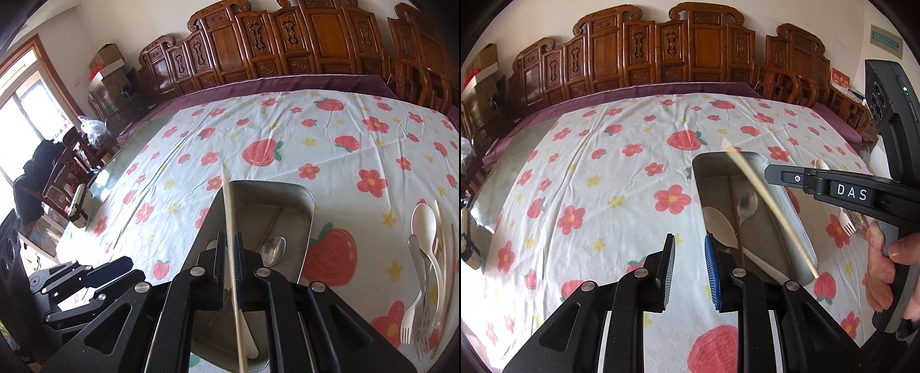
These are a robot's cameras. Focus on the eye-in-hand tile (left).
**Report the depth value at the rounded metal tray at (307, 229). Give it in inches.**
Estimated at 8 in.

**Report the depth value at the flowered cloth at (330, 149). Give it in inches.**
Estimated at 11 in.

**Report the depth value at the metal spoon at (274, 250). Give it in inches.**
Estimated at 8 in.

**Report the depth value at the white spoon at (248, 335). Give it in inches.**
Estimated at 6 in.

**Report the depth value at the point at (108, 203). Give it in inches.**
Estimated at 18 in.

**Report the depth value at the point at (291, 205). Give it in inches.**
Estimated at 9 in.

